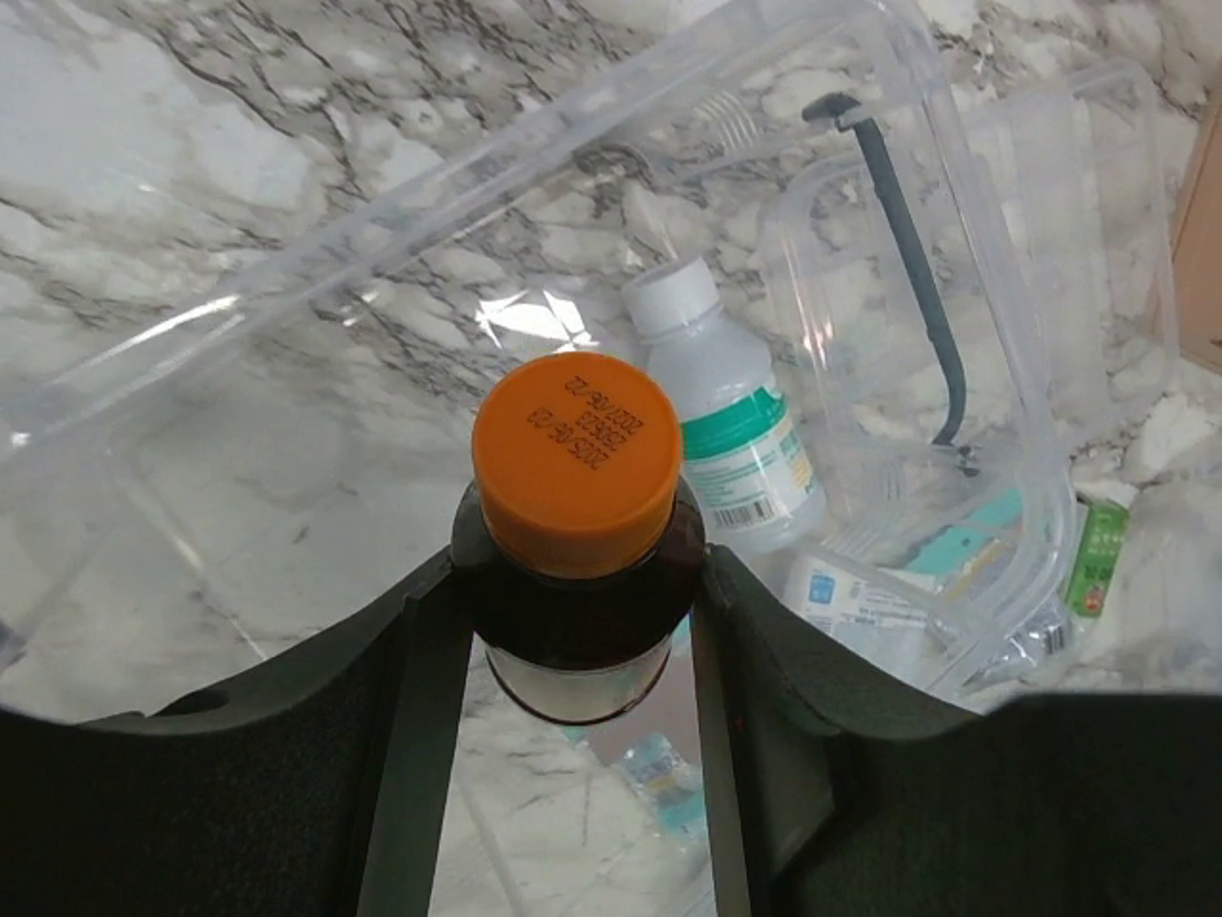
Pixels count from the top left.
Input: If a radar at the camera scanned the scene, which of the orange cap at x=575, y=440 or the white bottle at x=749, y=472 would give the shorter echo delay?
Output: the orange cap
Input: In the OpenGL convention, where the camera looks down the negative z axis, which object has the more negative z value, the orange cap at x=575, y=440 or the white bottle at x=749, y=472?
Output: the white bottle
